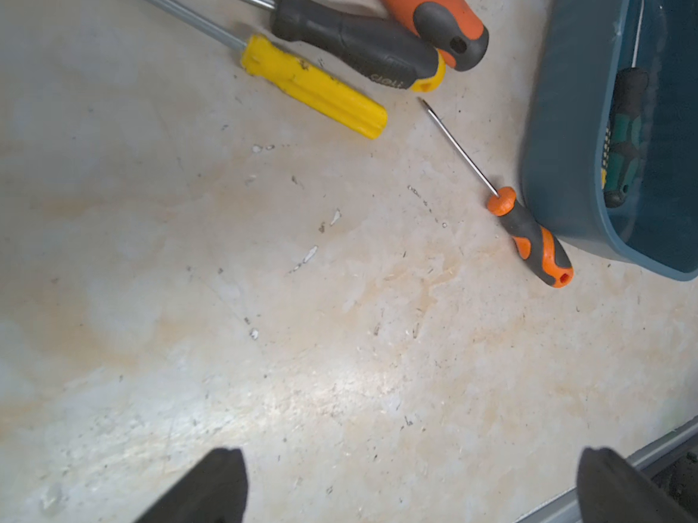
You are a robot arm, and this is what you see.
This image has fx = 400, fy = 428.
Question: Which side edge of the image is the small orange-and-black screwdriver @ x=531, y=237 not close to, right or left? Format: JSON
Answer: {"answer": "left"}

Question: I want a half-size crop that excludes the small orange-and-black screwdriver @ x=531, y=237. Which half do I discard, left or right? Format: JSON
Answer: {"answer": "right"}

